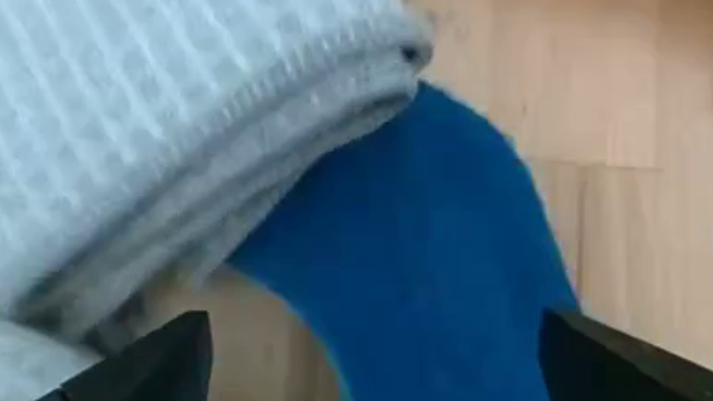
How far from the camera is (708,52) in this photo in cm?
16.7

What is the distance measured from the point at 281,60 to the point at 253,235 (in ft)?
0.154

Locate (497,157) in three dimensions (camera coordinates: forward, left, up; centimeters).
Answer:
(14.9, -3.4, 1.0)

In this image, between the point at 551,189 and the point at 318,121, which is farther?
the point at 551,189

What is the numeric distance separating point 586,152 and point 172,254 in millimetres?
105

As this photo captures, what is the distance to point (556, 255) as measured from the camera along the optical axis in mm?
148

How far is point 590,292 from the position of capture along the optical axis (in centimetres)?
15.0

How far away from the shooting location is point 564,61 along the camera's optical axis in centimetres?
15.9

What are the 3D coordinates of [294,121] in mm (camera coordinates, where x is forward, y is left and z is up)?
(110, 12, 14)

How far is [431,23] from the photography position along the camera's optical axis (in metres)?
0.154

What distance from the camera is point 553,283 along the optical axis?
0.147 meters

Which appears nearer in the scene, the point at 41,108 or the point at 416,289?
the point at 41,108

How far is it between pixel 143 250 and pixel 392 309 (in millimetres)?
58

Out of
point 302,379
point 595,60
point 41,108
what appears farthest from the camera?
point 595,60

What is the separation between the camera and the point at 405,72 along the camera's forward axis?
0.382ft

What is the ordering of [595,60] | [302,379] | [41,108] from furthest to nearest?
[595,60], [302,379], [41,108]

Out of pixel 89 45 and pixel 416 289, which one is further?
pixel 416 289

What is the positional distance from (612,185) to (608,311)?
32mm

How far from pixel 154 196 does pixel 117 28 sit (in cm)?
3.3

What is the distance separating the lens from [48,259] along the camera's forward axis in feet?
0.332

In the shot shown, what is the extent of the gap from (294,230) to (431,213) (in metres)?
0.033

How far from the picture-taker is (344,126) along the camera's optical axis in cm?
11.9

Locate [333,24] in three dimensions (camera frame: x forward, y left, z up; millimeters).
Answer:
(107, 4, 31)
